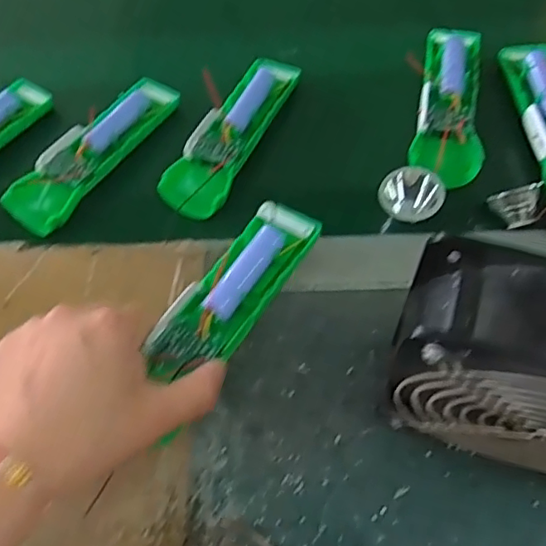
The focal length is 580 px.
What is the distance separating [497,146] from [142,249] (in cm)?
28.8

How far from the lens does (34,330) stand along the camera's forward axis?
27.3cm

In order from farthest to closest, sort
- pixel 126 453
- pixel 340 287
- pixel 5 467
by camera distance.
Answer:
pixel 340 287
pixel 126 453
pixel 5 467

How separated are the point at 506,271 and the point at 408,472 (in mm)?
153

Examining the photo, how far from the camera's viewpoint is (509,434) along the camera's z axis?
28.7cm

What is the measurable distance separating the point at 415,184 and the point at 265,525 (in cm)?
24.0

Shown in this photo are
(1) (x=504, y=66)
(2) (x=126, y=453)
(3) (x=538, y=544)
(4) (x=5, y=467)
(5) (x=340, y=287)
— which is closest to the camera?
(4) (x=5, y=467)

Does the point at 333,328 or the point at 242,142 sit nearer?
the point at 333,328

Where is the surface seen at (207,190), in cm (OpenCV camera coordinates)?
(-4.6, -5.8, 41.0)

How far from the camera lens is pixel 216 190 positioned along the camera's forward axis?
16.24 inches

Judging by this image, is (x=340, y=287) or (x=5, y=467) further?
(x=340, y=287)

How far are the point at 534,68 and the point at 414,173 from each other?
13.3cm

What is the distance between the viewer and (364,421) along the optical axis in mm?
357

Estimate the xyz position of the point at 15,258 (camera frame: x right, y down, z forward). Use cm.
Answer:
(-18.6, -1.1, 41.7)

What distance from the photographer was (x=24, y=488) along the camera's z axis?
0.764ft

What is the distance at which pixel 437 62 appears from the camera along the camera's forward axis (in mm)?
450

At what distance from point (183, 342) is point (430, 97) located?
0.263 meters

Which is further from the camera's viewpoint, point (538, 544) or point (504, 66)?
point (504, 66)

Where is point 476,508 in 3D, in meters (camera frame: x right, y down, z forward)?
(0.117, 0.135, 0.333)

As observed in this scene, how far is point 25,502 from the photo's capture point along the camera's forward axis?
233 mm

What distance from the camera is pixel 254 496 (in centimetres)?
34.3

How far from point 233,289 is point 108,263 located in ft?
0.403

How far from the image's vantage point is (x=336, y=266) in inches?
15.96
